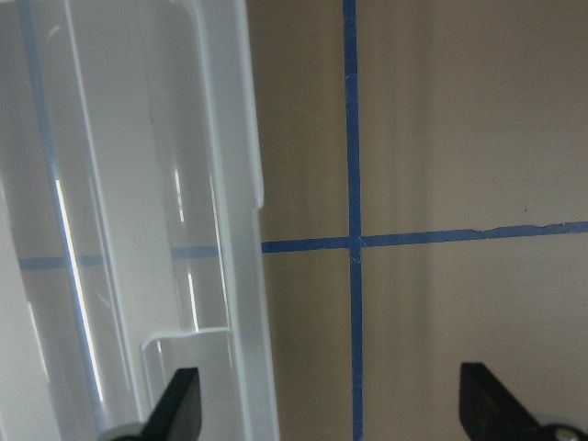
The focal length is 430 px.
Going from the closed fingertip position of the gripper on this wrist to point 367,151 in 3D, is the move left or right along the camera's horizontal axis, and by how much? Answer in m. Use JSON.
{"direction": "right", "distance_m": 0.048}

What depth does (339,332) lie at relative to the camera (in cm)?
39.4

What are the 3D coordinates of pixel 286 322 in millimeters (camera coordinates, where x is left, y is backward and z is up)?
(9, -388, -92)

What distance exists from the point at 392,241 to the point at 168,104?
0.722 ft

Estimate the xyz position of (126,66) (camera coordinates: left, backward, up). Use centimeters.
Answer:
(13.1, -33.0, 11.9)

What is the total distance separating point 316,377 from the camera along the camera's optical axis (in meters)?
0.403

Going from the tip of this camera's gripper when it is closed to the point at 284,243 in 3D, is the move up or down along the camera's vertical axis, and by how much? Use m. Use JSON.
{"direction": "up", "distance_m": 0.038}

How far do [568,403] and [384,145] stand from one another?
1.074 ft

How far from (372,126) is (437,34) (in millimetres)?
87

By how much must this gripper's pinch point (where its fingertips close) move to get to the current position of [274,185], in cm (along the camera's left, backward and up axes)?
(3.0, -20.0, 8.7)

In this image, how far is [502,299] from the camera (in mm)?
397

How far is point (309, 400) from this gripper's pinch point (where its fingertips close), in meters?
0.273

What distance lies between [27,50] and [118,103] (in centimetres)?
7.5

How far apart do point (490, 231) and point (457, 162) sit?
72mm

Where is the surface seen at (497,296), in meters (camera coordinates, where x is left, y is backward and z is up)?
(-0.187, -0.396, -0.070)

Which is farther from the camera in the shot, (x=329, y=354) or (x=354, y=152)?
(x=329, y=354)

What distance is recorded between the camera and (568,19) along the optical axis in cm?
34.4

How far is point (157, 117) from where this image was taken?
341 millimetres

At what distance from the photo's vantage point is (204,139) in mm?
348

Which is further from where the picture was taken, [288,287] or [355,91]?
[288,287]

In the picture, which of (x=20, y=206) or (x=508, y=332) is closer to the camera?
(x=20, y=206)

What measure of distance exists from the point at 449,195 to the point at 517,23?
0.147 m

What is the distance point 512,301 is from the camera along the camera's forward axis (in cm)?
39.8

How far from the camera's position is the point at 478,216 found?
377 mm

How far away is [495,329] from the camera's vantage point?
0.403 meters
